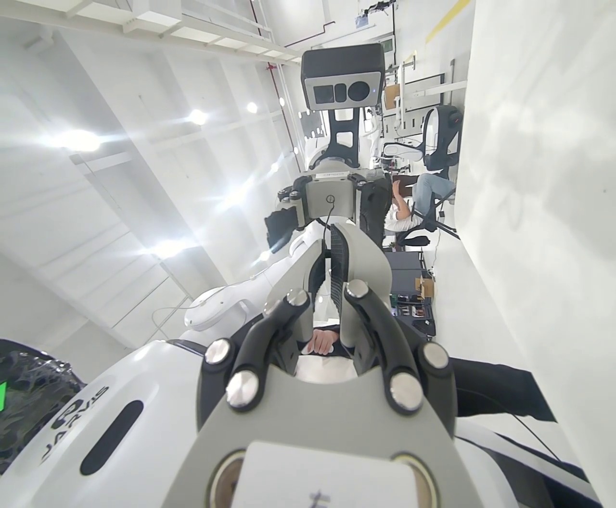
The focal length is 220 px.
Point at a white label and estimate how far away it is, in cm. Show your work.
Pixel: (279, 475)
Endpoints: (240, 474), (413, 474)
Size in the image = 413 − 240 = 173 px
Physical size ≈ 3.6 cm
Depth = focal length × physical size / size in the image = 220 × 3.6 / 173 = 4.6 cm
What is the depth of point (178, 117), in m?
3.683
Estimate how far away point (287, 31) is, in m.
5.276
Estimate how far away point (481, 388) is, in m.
0.638
